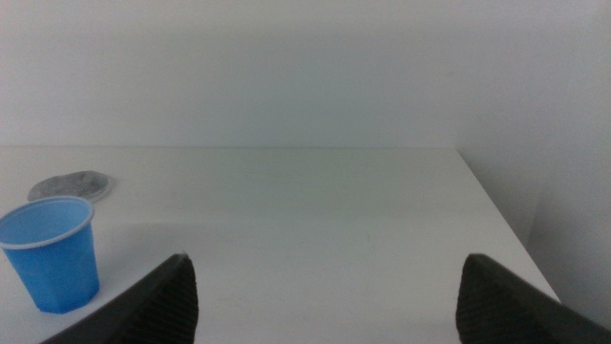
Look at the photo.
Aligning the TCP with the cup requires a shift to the left.
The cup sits 36 cm from the camera.
